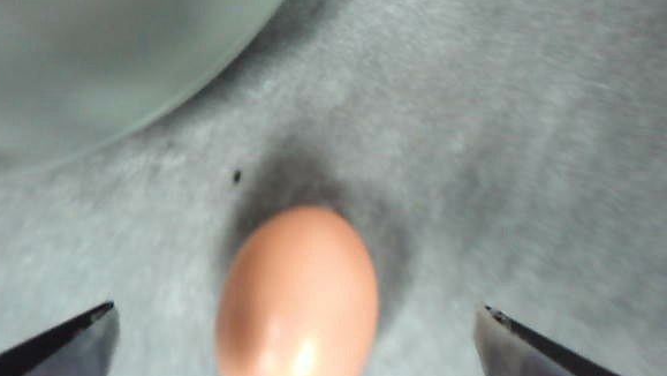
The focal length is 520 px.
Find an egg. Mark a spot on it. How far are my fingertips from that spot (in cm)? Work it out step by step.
Where the fingertips would meet: at (307, 316), depth ≈ 13.4 cm
Egg: at (295, 317), depth ≈ 12.8 cm
Forward = object depth − fingertip depth = 12.8 − 13.4 = -0.6 cm
Right of the fingertips ≈ -0.3 cm
Down from the fingertips ≈ -0.1 cm
Straight-line distance = √(forward² + right² + down²) = √((-0.6)² + (-0.3)² + (-0.1)²) = 0.7 cm
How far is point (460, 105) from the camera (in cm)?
15.5
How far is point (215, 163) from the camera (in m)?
0.165
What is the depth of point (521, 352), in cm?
11.3
